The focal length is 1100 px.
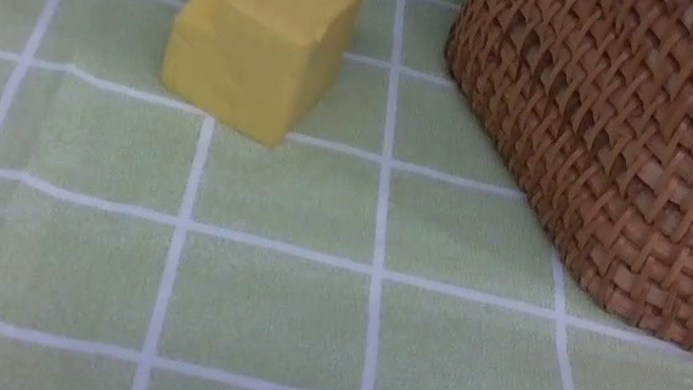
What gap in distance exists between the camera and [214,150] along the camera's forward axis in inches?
10.64

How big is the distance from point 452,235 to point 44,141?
101mm

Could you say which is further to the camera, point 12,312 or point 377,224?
point 377,224

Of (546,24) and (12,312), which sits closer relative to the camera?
(12,312)

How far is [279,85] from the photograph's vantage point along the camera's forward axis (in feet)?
0.873

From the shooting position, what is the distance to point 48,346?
220 millimetres

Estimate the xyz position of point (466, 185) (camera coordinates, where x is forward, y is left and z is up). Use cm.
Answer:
(28.9, -3.2, 0.3)

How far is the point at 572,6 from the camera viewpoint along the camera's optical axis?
0.876 ft

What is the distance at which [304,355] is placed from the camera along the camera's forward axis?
0.777ft

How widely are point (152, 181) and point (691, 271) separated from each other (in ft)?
0.415

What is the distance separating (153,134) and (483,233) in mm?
86

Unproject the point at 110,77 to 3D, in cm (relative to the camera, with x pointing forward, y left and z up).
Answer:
(27.7, 5.9, 3.0)

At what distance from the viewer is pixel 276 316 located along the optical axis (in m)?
0.242

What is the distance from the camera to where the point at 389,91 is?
30.6cm

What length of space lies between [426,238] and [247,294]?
0.051 meters

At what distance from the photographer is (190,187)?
25.9 centimetres

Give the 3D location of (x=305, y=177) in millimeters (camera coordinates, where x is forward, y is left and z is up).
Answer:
(273, 10, 4)

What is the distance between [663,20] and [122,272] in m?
0.130

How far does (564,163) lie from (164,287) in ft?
0.343

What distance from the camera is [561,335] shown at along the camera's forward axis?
0.263m
